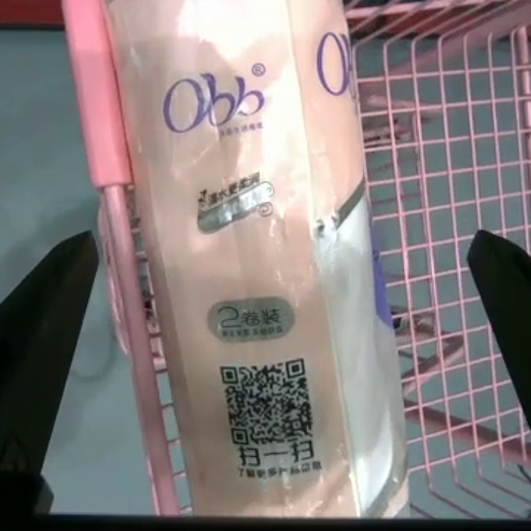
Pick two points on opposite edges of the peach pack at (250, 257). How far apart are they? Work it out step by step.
Physical size ≈ 7.4 cm
Edge pixels: (149, 273), (371, 239)
Apparent size = √((371 - 149)² + (273 - 239)²) = 225 px
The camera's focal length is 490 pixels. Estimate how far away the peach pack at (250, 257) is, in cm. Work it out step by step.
Distance from the camera = focal length × physical size / apparent size = 490 × 7.4 / 225 = 16.1 cm
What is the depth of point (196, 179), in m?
0.147
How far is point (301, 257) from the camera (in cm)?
14.7
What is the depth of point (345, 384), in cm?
15.3
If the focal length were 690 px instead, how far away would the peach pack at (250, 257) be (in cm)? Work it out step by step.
Distance from the camera = focal length × physical size / apparent size = 690 × 7.4 / 225 = 22.7 cm
